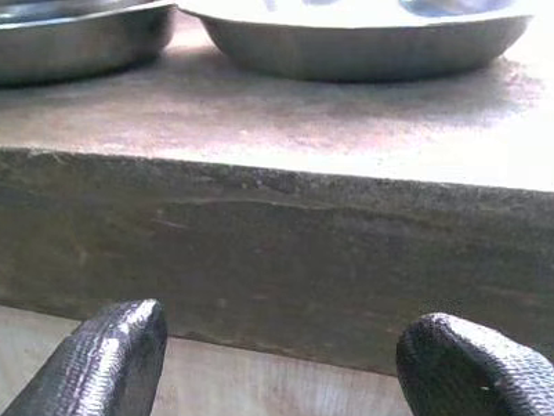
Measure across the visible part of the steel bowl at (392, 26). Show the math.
Real span ≈ 14.0 cm
Endpoints: (205, 26), (525, 26)
Apparent span = 525 - 205 = 320 px
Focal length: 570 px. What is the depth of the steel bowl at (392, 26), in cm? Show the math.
Depth = focal length × real span / apparent span = 570 × 14.0 / 320 = 24.9 cm
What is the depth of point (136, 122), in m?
0.224
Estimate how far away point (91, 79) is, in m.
0.286
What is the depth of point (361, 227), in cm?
17.7
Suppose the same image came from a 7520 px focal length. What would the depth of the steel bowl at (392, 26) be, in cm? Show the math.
Depth = focal length × real span / apparent span = 7520 × 14.0 / 320 = 329.0 cm
